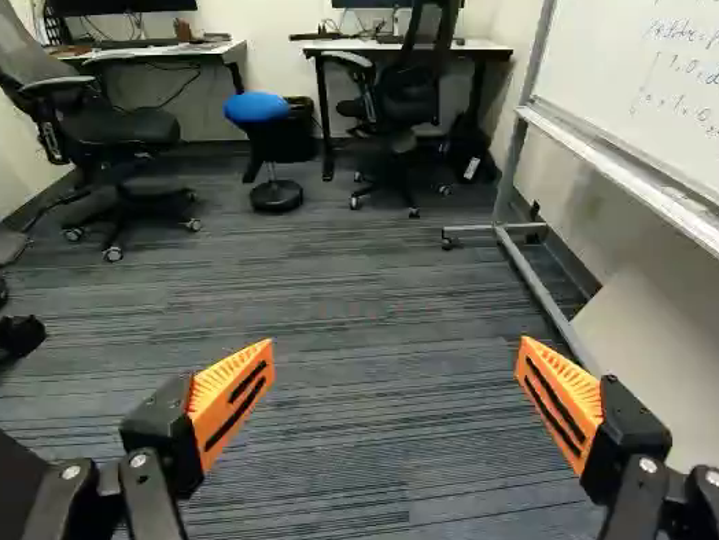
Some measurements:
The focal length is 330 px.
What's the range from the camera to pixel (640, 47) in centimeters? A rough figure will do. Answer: 72 centimetres
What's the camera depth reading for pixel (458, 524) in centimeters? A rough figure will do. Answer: 78 centimetres
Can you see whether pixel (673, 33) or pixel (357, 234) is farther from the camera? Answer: Pixel (357, 234)
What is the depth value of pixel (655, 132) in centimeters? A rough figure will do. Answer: 69 centimetres
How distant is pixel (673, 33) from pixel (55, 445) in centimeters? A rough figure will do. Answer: 188 centimetres
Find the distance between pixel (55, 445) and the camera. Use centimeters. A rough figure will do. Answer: 99 centimetres
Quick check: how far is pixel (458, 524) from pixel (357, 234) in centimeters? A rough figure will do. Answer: 132 centimetres
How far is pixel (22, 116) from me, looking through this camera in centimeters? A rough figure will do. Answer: 197 centimetres
